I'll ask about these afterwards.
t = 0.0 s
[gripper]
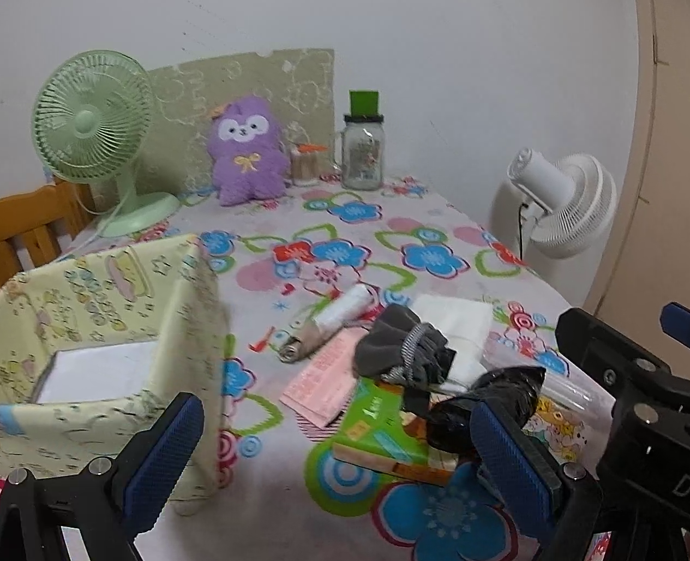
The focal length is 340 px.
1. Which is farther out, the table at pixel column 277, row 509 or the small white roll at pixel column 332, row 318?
small white roll
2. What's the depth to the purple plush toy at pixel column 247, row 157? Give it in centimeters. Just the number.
55.0
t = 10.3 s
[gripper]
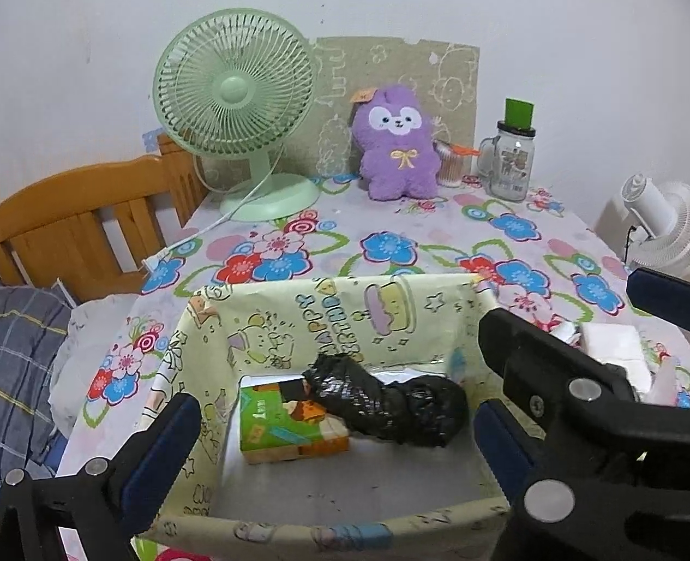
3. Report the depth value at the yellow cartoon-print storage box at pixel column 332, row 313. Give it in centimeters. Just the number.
22.6
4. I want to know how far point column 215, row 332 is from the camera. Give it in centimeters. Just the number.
22.1
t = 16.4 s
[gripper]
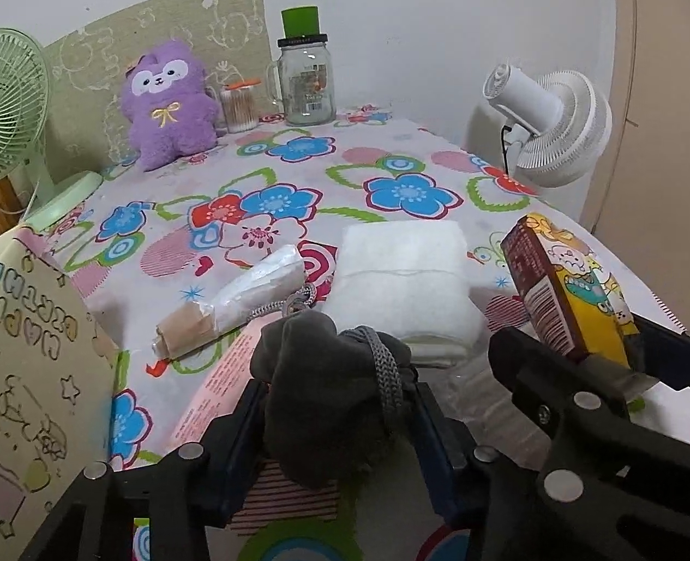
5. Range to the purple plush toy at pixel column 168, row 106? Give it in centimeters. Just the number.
38.6
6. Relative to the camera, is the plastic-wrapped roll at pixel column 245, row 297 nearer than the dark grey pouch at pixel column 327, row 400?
No
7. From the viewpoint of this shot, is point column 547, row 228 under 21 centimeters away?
Yes
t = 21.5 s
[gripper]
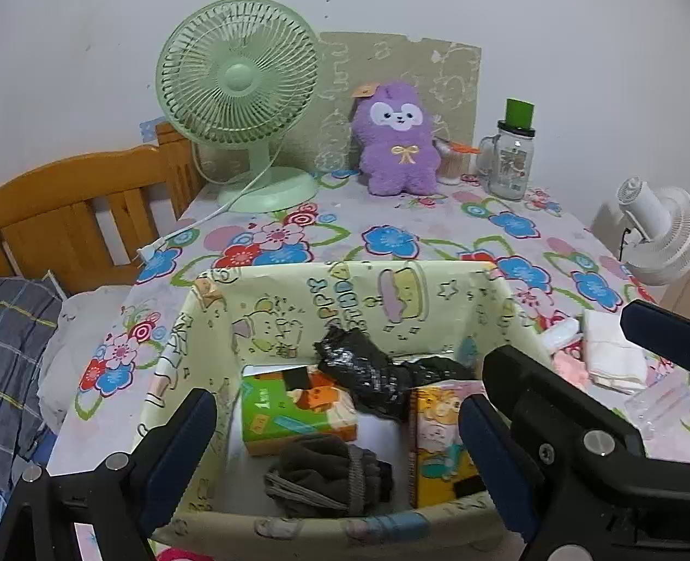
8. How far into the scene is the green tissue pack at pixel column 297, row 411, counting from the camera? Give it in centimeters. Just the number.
19.8
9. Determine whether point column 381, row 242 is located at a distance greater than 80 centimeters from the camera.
No
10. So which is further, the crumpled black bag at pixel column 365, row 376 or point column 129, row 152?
point column 129, row 152
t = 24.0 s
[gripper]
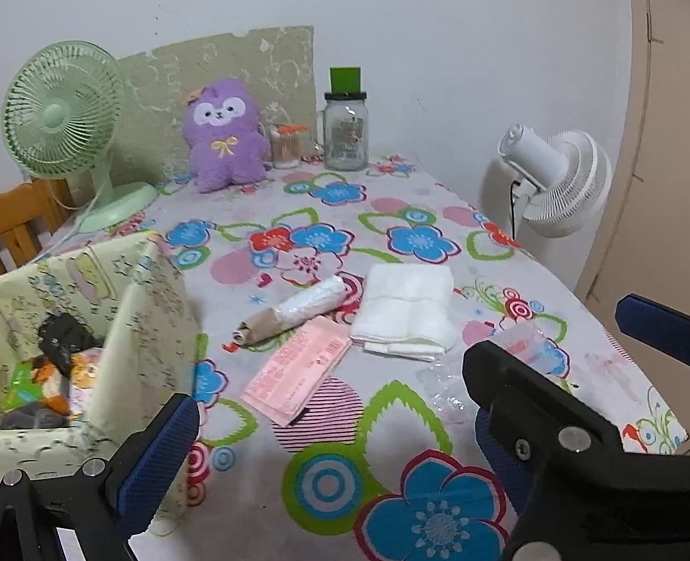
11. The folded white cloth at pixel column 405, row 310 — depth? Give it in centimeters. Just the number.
24.5
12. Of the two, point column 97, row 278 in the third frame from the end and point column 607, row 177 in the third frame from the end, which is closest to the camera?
point column 97, row 278 in the third frame from the end
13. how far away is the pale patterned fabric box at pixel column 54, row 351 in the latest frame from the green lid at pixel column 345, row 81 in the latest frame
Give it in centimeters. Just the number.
55.0
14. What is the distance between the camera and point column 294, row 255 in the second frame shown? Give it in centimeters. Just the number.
43.4
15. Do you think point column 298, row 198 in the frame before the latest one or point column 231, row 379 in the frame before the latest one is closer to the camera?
point column 231, row 379 in the frame before the latest one
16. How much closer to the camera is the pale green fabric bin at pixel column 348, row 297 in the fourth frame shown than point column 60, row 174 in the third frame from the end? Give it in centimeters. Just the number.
23.2
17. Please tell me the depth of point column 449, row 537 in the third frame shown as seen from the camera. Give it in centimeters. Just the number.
9.4
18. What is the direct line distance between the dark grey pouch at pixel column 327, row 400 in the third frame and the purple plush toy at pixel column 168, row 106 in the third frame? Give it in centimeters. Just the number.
47.8
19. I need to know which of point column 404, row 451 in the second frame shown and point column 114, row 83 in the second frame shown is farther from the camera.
point column 114, row 83 in the second frame shown
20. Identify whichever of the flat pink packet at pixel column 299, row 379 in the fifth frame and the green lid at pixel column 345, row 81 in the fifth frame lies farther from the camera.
green lid
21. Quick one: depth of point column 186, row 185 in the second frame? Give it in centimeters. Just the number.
61.0
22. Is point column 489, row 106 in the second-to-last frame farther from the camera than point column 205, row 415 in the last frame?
Yes
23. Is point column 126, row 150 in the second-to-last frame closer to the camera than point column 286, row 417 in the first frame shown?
No
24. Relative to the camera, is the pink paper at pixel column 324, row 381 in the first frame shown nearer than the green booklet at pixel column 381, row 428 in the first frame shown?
No
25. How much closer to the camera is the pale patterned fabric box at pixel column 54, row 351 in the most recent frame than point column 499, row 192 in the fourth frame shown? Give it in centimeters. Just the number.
40.4
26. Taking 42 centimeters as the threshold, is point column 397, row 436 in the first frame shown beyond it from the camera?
No
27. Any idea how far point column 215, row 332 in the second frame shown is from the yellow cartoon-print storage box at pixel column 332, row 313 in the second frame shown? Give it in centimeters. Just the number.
8.3
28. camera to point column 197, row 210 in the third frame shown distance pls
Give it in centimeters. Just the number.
29.2
